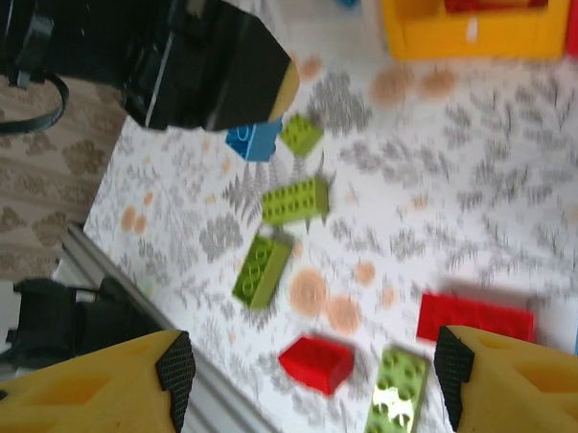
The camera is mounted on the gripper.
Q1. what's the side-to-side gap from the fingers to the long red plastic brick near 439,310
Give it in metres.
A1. 0.082 right

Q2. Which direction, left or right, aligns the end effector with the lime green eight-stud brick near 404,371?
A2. right

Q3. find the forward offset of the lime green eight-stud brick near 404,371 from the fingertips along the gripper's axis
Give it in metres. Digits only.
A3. 0.108

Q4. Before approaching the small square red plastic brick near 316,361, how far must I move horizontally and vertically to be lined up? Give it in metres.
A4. 0.005 right, 0.151 down

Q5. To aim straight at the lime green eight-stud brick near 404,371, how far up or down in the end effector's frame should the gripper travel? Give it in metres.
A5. 0.135 down

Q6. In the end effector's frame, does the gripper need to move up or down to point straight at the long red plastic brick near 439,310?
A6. down

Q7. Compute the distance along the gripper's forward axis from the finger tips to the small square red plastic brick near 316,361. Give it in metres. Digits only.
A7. 0.131

